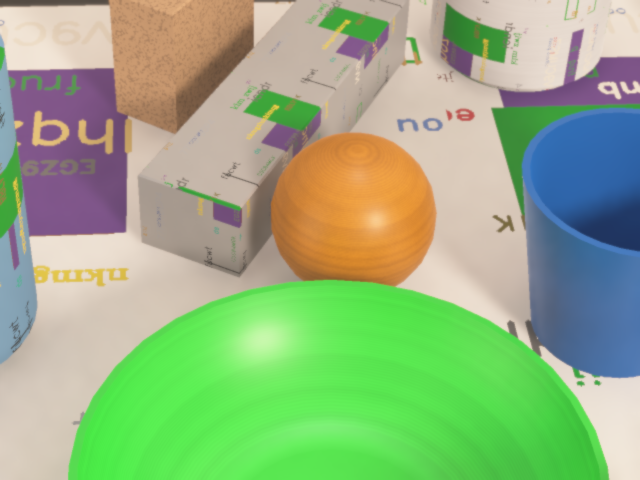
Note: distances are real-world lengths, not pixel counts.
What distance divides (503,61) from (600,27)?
5.1 cm

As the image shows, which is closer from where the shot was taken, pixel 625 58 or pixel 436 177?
pixel 436 177

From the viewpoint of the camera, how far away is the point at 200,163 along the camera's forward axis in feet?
1.98

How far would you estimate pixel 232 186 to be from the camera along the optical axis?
0.59 m

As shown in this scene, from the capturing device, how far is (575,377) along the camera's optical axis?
0.58 metres

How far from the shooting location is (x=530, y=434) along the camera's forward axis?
0.52m

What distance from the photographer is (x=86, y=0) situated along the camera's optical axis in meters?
2.44

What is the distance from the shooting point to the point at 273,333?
549mm

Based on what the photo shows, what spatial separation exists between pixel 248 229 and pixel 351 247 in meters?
0.06

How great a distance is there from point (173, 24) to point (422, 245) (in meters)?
0.15

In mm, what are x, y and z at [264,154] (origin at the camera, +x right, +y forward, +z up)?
(-23, 611, 36)

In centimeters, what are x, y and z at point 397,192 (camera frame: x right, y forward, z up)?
(3.0, 56.4, 1.8)

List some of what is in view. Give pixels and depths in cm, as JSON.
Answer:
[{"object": "ball", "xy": [353, 211], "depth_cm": 55.8}]

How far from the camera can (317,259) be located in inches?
22.33

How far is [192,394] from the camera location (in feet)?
1.75

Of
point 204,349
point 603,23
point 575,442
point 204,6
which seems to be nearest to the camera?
point 575,442

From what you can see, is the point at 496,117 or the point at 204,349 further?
the point at 496,117

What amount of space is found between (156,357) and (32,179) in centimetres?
16.0
